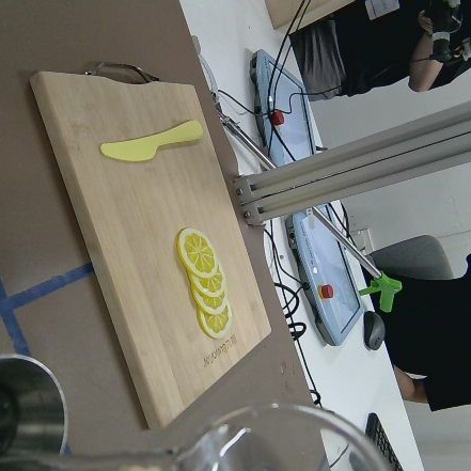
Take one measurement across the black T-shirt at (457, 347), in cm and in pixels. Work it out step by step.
Physical size ≈ 41.0 cm
Edges: (445, 280), (467, 402)
Size in pixels = √((467 − 445)² + (402 − 280)²) = 124 px
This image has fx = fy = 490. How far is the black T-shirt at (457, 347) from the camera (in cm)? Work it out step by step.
Depth = focal length × physical size / size in pixels = 490 × 41.0 / 124 = 162.0 cm
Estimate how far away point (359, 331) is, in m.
1.244
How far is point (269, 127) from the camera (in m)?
0.989
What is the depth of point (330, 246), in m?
1.127
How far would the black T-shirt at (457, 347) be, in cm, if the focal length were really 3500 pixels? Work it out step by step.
Depth = focal length × physical size / size in pixels = 3500 × 41.0 / 124 = 1157.3 cm
